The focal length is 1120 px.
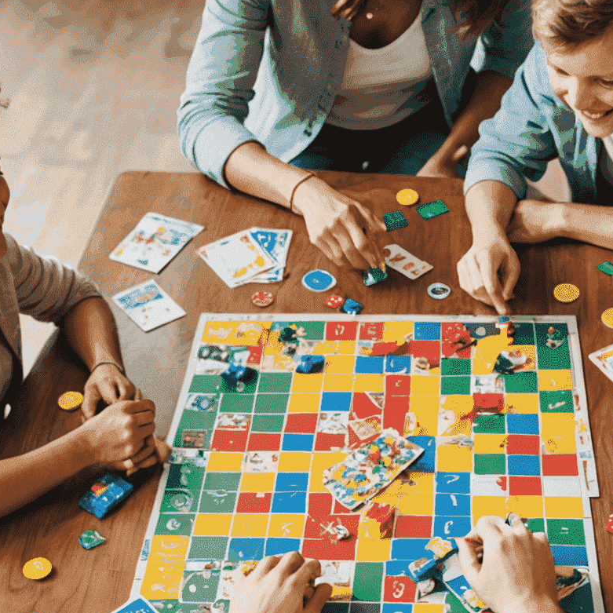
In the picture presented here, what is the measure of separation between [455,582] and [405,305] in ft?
1.67

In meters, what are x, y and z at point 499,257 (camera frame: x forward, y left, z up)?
(1.65, -0.29, 0.07)

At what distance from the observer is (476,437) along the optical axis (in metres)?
1.42

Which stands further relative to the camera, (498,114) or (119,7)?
(119,7)

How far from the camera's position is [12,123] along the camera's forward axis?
3.77 m

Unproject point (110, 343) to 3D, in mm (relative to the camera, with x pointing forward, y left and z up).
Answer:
(1574, 270, -52)

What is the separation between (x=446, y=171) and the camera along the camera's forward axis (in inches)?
86.0

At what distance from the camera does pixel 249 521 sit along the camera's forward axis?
1.34m

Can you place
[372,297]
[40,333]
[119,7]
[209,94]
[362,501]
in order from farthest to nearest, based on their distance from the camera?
[119,7]
[40,333]
[209,94]
[372,297]
[362,501]

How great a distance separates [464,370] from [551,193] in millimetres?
1949

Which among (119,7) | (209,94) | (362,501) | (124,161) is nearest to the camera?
(362,501)

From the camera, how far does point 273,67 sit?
219cm

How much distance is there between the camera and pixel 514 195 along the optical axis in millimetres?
1807

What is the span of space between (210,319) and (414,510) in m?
0.47

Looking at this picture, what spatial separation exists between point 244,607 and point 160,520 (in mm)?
218

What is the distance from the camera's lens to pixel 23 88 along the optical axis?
395 centimetres

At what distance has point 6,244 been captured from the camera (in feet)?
5.42

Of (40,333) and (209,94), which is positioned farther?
(40,333)

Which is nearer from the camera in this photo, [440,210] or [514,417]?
[514,417]

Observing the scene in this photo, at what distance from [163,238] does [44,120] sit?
7.01 feet

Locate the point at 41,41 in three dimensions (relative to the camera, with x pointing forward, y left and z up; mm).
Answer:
(4205, 946, 949)

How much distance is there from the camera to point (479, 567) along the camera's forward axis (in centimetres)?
123

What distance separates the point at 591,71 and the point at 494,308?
1.18 feet
